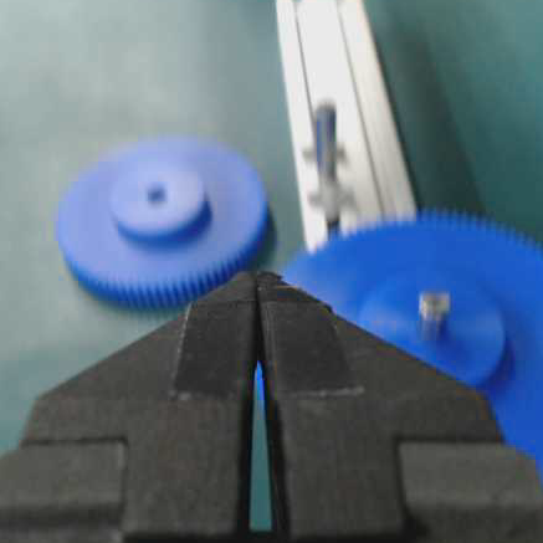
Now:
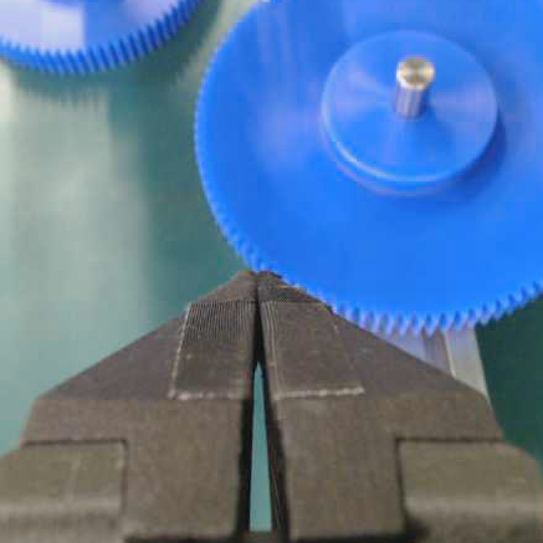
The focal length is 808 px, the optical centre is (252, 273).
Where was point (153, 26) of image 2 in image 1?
[218, 269]
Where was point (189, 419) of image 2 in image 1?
on the gripper
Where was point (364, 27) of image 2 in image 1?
[393, 269]
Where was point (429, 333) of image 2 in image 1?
hidden
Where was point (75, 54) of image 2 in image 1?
[152, 288]
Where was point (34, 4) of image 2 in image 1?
[120, 249]
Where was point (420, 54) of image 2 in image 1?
[439, 288]
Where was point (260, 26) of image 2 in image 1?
[308, 266]
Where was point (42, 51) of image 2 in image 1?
[126, 285]
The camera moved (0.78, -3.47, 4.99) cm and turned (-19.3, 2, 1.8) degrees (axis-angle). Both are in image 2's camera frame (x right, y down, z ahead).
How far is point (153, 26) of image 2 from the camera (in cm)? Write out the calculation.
In image 1: (218, 269)
Lens distortion: small
With the camera's turn undone = (218, 269) rotated by (19.3, -2, -1.8) degrees = (182, -13)
Parallax in y = -13 - 26 = -39 px
Pixels from centre = -13 - 273 = -286 px
Depth = (focal length * move down - pixels from centre * move ahead) / parallax = (808 * (-3.47) - (-286) * 4.99) / (-39) = (-2803.76 - (-1427.14)) / (-39) = -1376.62 / (-39) = 35.3 cm
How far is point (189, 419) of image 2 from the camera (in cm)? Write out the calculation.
In image 1: it moves with the camera, so can't triangulate
Estimated depth: about 9.1 cm
